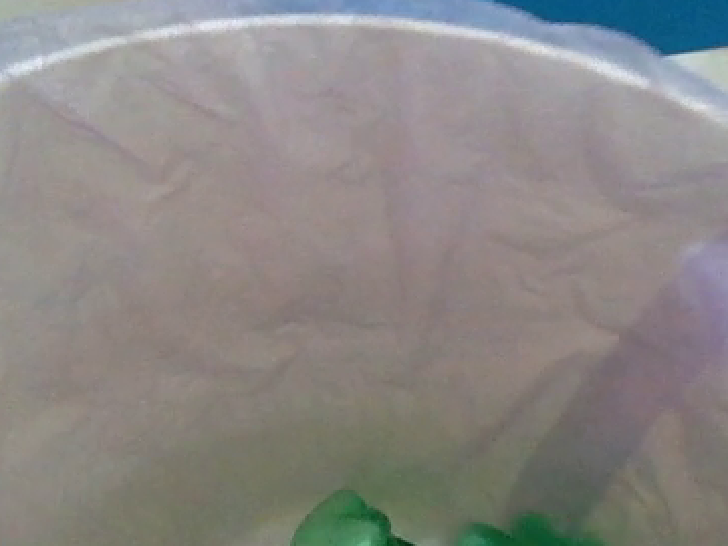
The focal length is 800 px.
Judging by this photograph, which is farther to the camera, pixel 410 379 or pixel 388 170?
pixel 410 379

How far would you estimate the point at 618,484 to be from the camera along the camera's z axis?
244mm

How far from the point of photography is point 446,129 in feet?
0.59

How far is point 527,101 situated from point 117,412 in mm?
165

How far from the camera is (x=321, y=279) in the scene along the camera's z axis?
0.762 feet

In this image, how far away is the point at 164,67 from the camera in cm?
16.4

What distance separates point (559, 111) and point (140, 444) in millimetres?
185

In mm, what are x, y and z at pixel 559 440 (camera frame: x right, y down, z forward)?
(64, 54, 257)

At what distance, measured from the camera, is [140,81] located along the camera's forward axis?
166 millimetres

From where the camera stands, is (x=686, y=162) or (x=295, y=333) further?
(x=295, y=333)

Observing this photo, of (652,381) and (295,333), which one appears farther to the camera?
(295,333)

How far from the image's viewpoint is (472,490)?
0.31 meters

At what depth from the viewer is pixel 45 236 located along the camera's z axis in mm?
187

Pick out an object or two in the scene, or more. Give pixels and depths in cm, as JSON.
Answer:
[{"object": "liner", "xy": [339, 287], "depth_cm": 23.6}]

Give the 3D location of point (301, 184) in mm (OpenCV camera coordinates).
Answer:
(-16, -22, 199)

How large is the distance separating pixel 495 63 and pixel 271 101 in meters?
0.05

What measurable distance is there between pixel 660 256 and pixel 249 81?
9.8 cm

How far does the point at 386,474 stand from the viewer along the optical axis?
0.33 meters
